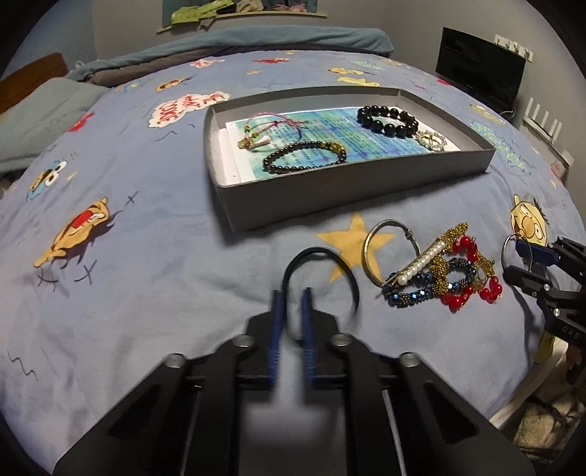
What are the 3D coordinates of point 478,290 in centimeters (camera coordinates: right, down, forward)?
(14.3, 3.8, 12.8)

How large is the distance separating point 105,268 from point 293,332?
136mm

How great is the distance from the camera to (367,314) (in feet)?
0.391

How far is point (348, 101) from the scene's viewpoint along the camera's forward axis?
0.271 meters

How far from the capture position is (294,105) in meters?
0.257

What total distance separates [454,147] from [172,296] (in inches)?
13.20

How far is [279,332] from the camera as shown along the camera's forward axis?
9.0cm

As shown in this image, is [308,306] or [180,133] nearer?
[308,306]

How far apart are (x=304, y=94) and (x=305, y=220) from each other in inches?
8.19

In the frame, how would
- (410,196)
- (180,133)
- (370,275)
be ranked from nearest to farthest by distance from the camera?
(370,275), (410,196), (180,133)

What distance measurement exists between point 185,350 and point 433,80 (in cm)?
105.7

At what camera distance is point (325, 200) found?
0.143 metres

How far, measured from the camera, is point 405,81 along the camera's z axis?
1.566 ft

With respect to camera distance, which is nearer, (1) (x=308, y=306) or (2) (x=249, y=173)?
(1) (x=308, y=306)

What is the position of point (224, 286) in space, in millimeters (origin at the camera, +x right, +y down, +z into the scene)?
(-39, 25, 123)

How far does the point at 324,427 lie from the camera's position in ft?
0.277

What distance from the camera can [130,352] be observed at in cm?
9.0

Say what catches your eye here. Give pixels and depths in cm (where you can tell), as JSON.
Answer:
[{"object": "shallow grey box", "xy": [351, 182], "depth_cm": 13.7}, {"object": "cord bracelet", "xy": [264, 130]}, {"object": "smaller dark bead bracelet", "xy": [303, 157]}, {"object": "cartoon-print bedspread", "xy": [154, 278], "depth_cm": 11.9}, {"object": "thin black ring bracelet", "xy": [322, 256]}, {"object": "large black bead bracelet", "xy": [388, 119]}]
